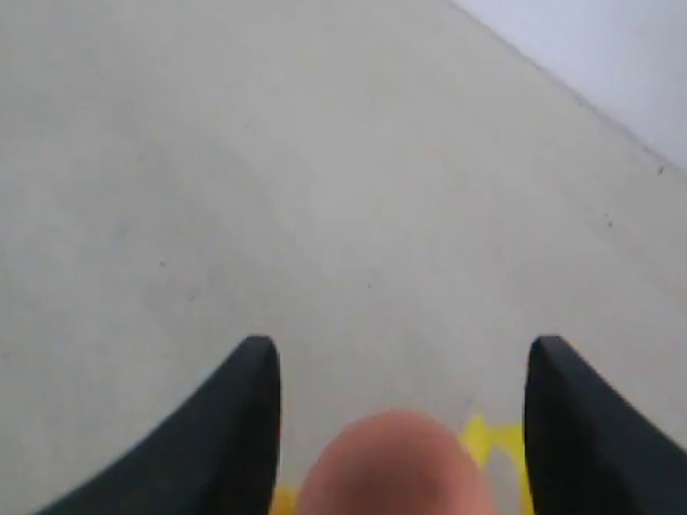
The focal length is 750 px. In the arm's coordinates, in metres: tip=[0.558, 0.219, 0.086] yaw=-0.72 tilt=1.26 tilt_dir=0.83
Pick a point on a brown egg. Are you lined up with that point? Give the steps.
Brown egg: pixel (395, 509)
Where the gripper would land if lowered straight down: (398, 471)
Offset right in the image ≈ 0.000 m
Offset up in the image ≈ -0.006 m
Image right, in the arm's axes = (cos(yaw), sin(yaw)) = (cos(-0.72), sin(-0.72)) = (0.752, -0.659)
Image up, in the arm's axes = (-sin(yaw), cos(yaw)) = (0.659, 0.752)
Move = offset right · image right + offset up · image up = 0.000 · (0.752, -0.659) + (-0.006) · (0.659, 0.752) = (-0.004, -0.005) m
Goal = tip + move = (0.558, 0.219) + (-0.004, -0.005) = (0.554, 0.214) m
Length of the move = √((-0.004)² + (-0.005)²) = 0.006 m
Lined up (within 0.02 m)? 0.006 < 0.02, so yes
